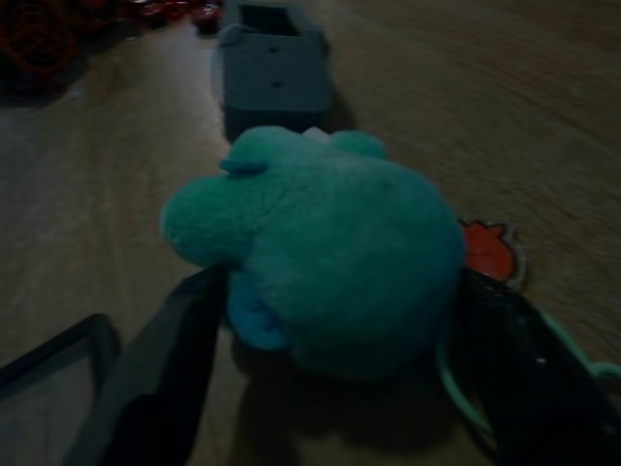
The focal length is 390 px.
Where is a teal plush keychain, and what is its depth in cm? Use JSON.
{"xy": [330, 243], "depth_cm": 9.0}
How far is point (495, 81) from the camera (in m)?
0.23
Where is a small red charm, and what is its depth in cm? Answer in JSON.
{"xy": [490, 249], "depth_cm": 13.7}
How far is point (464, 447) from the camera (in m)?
0.10
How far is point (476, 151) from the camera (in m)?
0.19
